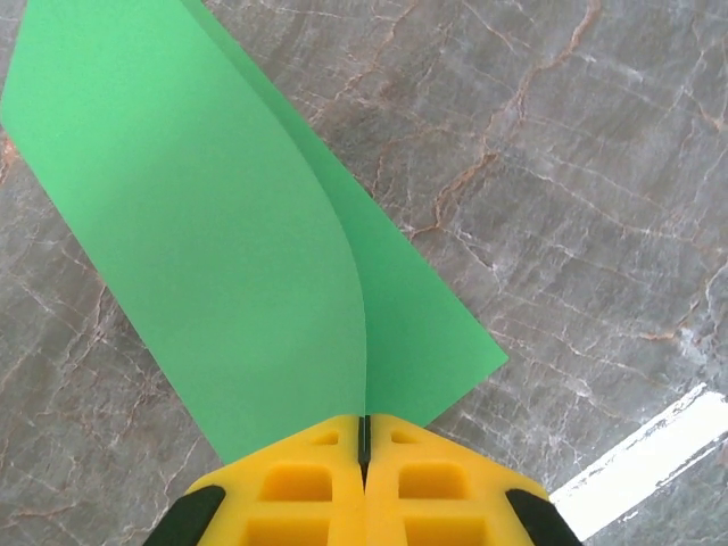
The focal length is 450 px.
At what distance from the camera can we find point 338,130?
0.530 ft

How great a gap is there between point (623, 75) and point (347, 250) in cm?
10.9

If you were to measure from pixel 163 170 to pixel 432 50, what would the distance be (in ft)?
0.35

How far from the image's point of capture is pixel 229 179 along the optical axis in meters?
0.16

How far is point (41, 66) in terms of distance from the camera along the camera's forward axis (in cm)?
16.6

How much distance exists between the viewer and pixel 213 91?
0.16 m

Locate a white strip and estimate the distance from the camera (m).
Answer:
[648,461], 0.132 m

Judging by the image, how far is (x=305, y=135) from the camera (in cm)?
16.3

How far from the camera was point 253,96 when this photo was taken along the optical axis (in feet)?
0.53

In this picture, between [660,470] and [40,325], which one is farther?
[40,325]

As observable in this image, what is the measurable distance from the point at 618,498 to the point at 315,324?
10.6 cm

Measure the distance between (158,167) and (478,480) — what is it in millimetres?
148

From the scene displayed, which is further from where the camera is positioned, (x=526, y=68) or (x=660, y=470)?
(x=526, y=68)

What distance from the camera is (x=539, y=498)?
0.06m

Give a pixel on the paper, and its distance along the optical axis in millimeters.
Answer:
(228, 250), 153 millimeters

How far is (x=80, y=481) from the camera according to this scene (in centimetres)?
16.2

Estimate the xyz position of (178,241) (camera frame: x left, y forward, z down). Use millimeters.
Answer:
(63, 157, -11)

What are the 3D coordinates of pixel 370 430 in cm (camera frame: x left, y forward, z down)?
(-0.2, 8.3, 2.9)
